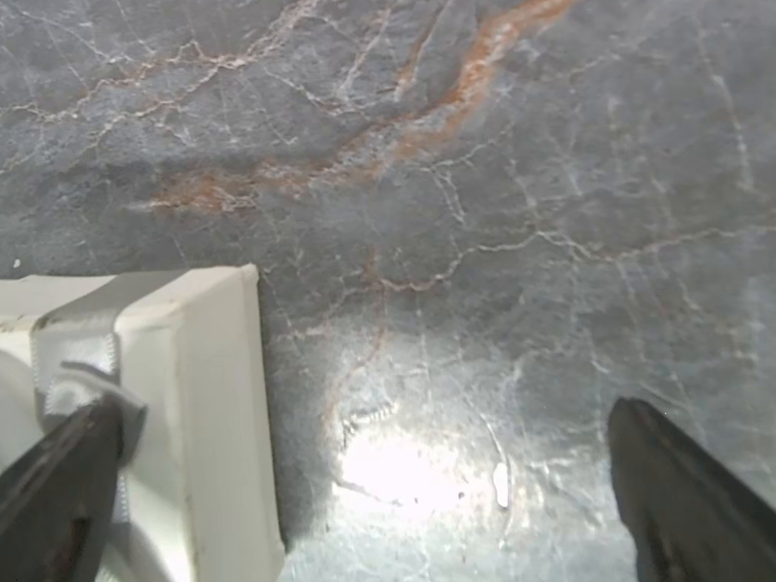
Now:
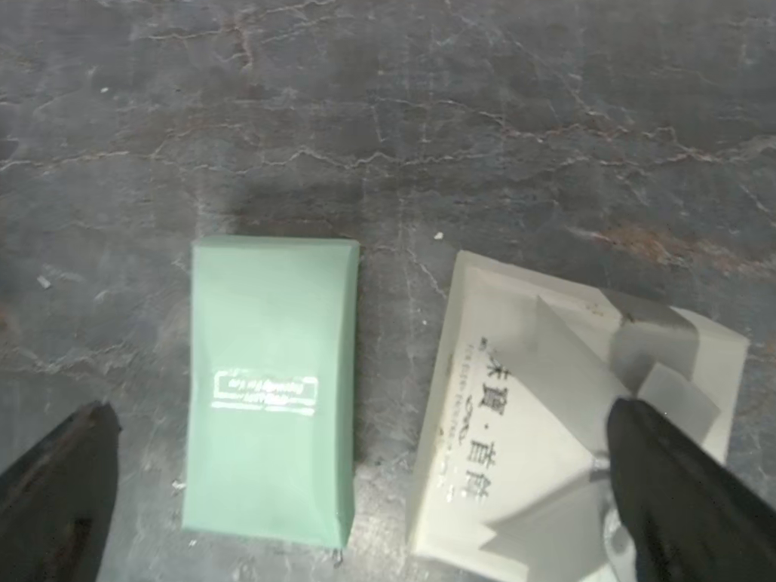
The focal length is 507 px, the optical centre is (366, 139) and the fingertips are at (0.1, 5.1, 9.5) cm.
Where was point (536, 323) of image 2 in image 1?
out of view
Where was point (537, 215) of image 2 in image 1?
[95, 204]
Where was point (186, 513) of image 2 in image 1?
out of view
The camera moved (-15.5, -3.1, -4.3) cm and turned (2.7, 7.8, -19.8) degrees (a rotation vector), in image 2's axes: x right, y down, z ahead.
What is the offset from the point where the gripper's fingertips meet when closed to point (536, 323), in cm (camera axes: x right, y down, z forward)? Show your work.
Match in image 1: out of view, so can't triangulate
Depth by eye ≈ 13.5 cm
Right of the camera ≈ 4.5 cm
Down from the camera ≈ 4.6 cm
From the fingertips = (right, down, depth) - fingertips = (4.5, 4.6, 13.5) - (0.1, 5.1, 9.5) = (4.4, -0.5, 4.0) cm
Between the fingers? no
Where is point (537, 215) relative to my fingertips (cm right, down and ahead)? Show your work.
Match in image 1: (95, 204)
Lens distortion: small
With the camera's turn undone = (95, 204) rotated by (-2.7, -7.8, 19.8) degrees = (-12, 117)
Disparity in x = -12 - 537 = -549 px
Pixels from centre = -12 - 366 = -378 px
Depth = (focal length × move right - pixels from centre × move ahead) / disparity = (507 × (-15.5) - (-378) × (-4.3)) / (-549) = (-7858.5 - 1625.4) / (-549) = -9483.9 / (-549) = 17.3 cm
Right of the camera ≈ 5.8 cm
Down from the camera ≈ 2.4 cm
From the fingertips = (right, down, depth) - fingertips = (5.8, 2.4, 17.3) - (0.1, 5.1, 9.5) = (5.7, -2.7, 7.8) cm
Between the fingers? no
